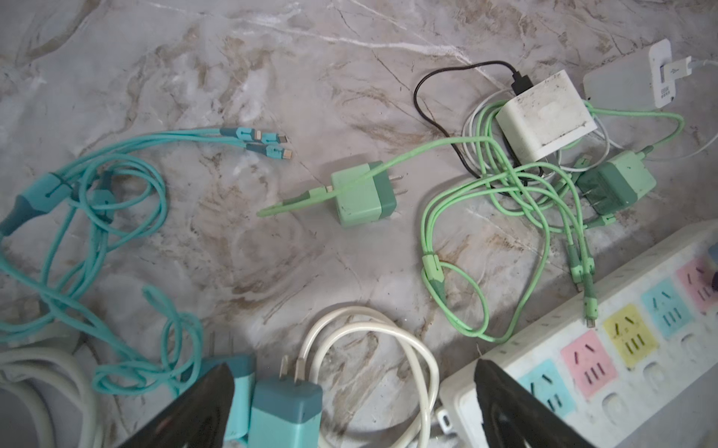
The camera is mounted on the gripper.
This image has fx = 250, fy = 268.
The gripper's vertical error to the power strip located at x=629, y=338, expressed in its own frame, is 6.2 centimeters down.
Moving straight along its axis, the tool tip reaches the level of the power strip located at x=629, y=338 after 7.1 centimeters.
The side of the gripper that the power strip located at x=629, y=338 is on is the right.
